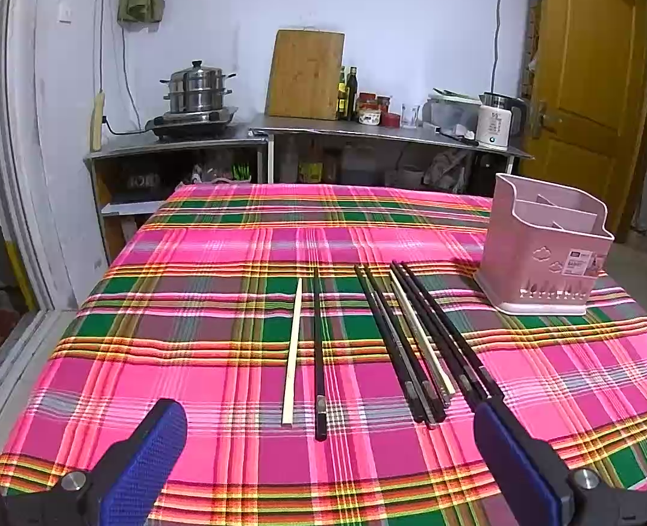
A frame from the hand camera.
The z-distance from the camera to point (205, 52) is 151.3 cm.
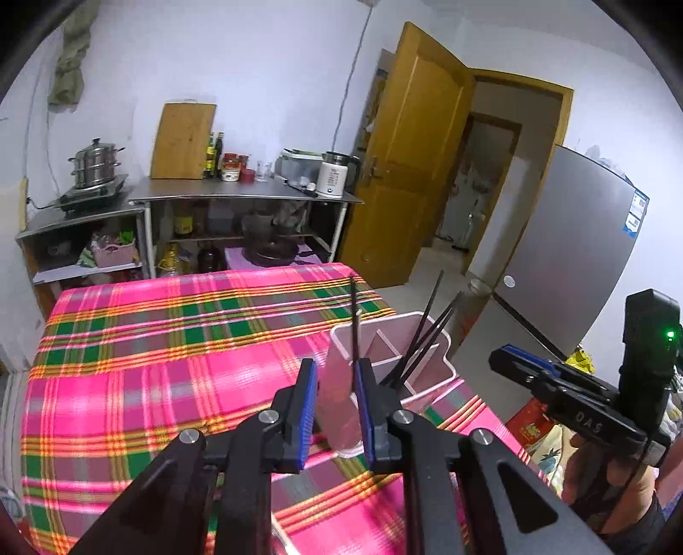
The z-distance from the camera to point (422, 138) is 144.1 cm.
